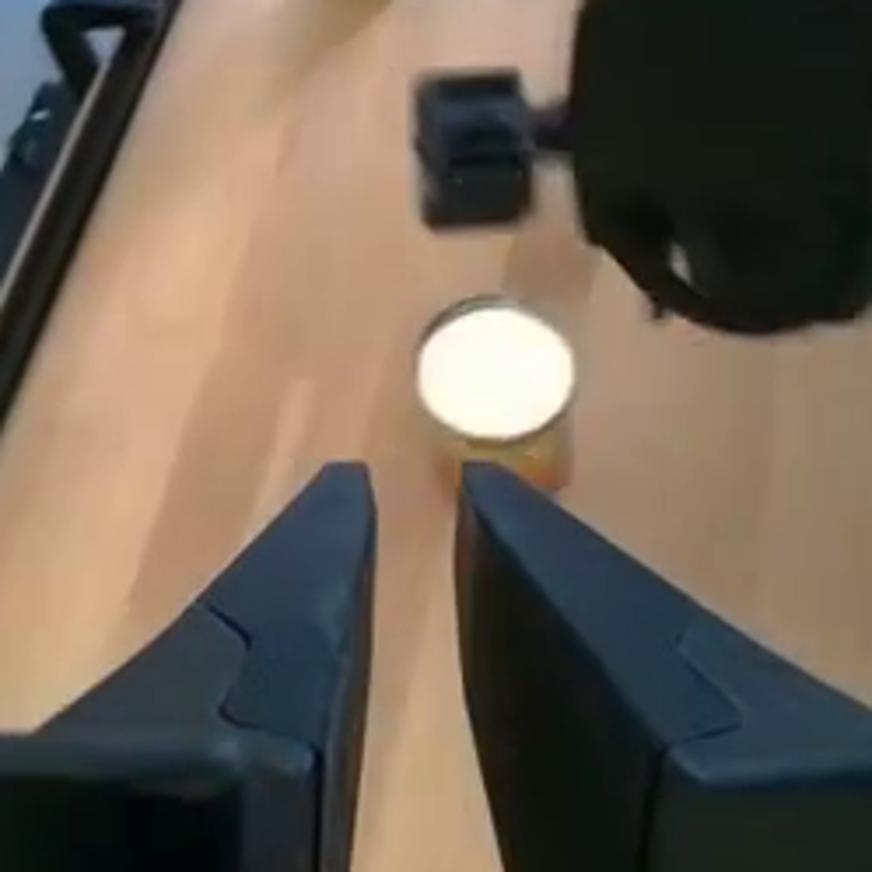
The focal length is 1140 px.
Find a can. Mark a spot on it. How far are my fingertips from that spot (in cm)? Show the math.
Where the fingertips would meet: at (409, 515), depth ~ 11.0 cm
Can: at (492, 351), depth ~ 47.0 cm
Forward = object depth - fingertip depth = 47.0 - 11.0 = 36.0 cm
Right of the fingertips ~ 6.8 cm
Down from the fingertips ~ -0.5 cm
Total distance = sqrt(forward**2 + right**2 + down**2) = sqrt(36.0**2 + 6.8**2 + (-0.5)**2) = 36.6 cm
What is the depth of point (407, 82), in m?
0.680
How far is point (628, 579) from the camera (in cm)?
8.0
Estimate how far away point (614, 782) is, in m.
0.065
